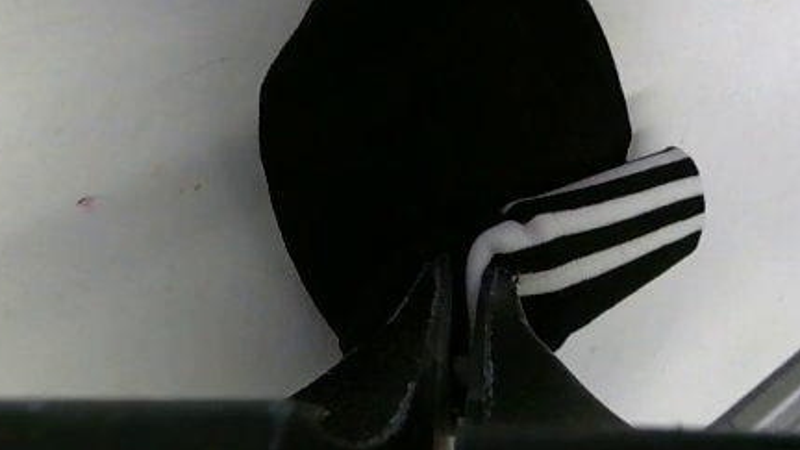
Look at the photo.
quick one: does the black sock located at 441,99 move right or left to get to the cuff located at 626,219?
right
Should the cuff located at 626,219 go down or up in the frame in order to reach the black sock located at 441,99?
up
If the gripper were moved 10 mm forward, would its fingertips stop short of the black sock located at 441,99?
Yes.
